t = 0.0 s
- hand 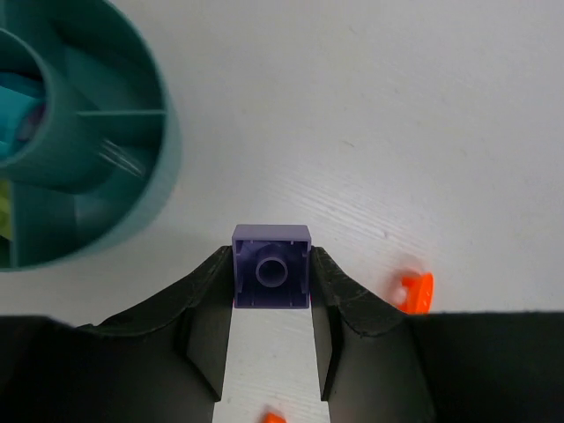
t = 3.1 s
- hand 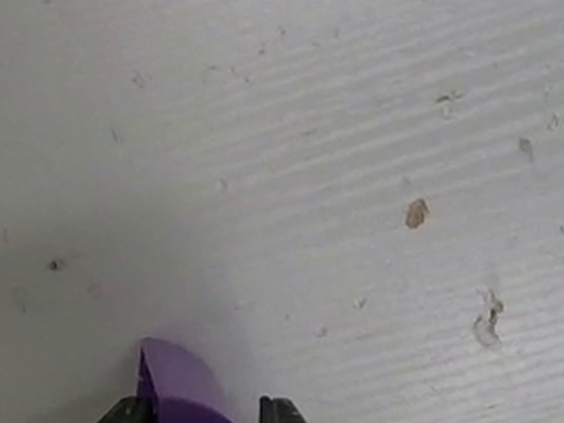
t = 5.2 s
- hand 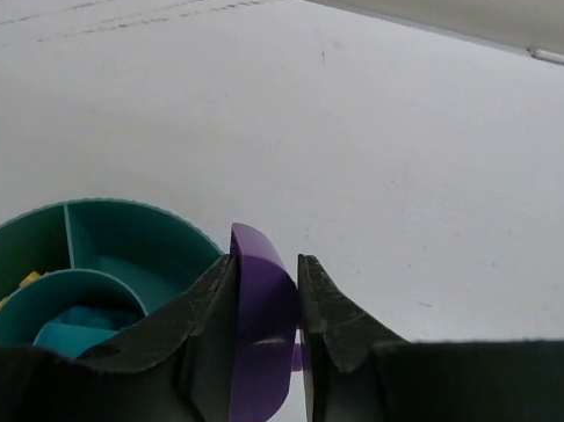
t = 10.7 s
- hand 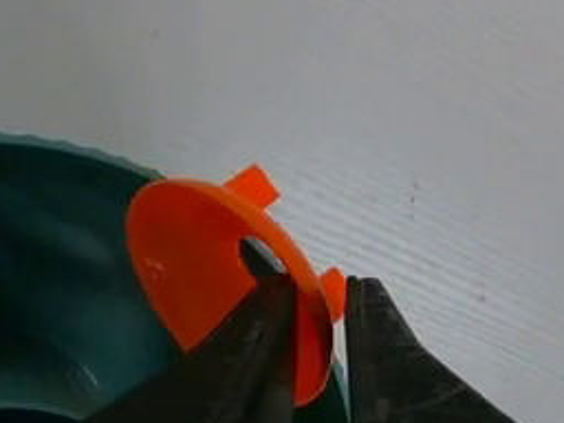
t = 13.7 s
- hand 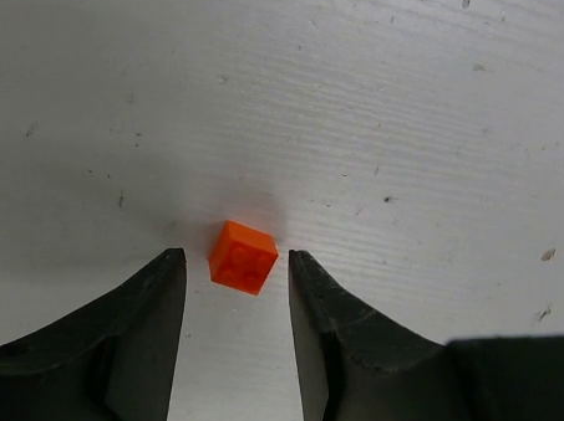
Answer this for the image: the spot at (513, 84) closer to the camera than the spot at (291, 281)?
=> No
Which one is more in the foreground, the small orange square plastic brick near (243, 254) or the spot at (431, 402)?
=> spot at (431, 402)
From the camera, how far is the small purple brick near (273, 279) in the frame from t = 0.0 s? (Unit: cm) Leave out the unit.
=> 14.4
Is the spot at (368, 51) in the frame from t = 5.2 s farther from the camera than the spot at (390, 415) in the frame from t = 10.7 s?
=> Yes
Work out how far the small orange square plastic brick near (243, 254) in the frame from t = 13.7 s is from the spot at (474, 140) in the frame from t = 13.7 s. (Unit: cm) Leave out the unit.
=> 8.3
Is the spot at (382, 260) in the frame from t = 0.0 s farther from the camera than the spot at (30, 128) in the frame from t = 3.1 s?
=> Yes
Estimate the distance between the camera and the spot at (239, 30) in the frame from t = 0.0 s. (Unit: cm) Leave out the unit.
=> 27.5
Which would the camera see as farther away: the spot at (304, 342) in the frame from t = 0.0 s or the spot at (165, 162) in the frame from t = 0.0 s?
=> spot at (304, 342) in the frame from t = 0.0 s
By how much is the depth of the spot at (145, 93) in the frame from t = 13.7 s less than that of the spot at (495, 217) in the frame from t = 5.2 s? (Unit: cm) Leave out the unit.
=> 22.5
